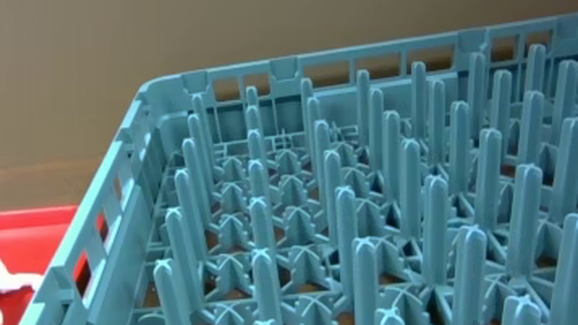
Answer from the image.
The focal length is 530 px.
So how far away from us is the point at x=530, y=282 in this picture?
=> About 35.4cm
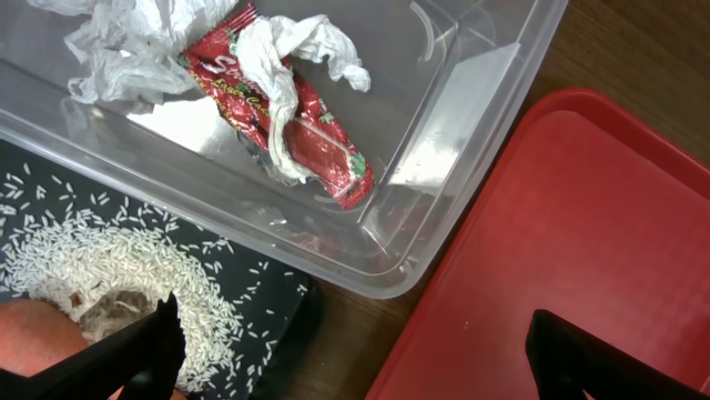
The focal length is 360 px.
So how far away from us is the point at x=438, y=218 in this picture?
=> About 15.6cm
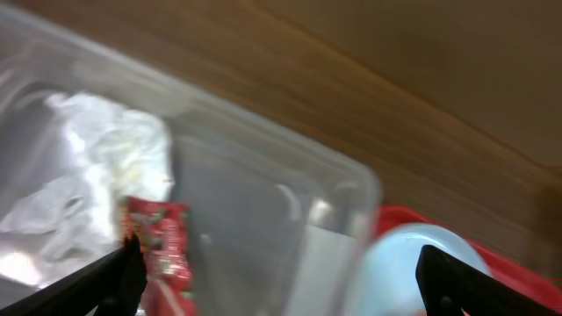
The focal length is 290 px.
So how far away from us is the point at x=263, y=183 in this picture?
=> About 29.0cm
